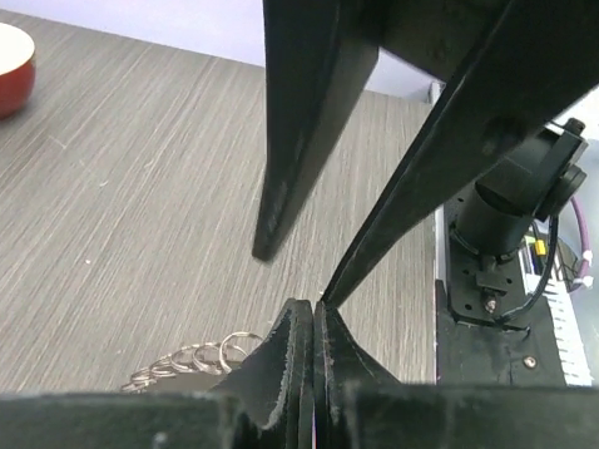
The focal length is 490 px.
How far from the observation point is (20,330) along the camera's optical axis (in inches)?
13.91

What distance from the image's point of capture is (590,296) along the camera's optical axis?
1.448 feet

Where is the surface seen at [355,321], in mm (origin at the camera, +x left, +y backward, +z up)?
(-45, -392, -78)

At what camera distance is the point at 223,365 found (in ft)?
1.160

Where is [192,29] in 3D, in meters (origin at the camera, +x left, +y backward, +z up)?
(0.143, -0.683, 0.262)

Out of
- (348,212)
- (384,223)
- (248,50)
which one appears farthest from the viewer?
(248,50)

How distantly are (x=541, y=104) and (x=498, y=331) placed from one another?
13.84 inches

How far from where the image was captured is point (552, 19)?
0.078 m

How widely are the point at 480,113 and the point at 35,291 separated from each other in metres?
0.373

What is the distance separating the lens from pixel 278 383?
3.29 inches

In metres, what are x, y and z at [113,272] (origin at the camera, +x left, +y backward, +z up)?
(0.148, -0.398, -0.039)

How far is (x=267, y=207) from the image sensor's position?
138 millimetres

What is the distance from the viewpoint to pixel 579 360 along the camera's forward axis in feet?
1.272

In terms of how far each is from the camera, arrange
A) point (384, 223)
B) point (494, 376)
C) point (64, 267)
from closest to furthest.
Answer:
1. point (384, 223)
2. point (494, 376)
3. point (64, 267)

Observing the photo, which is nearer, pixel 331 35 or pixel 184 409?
pixel 184 409

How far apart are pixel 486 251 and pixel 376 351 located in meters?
0.147

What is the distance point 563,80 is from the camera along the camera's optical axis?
0.084 meters

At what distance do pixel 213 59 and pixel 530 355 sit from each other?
522 millimetres

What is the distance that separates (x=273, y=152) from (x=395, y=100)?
559mm

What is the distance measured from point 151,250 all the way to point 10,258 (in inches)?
4.19

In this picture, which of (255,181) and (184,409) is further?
(255,181)

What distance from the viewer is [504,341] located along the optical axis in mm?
393
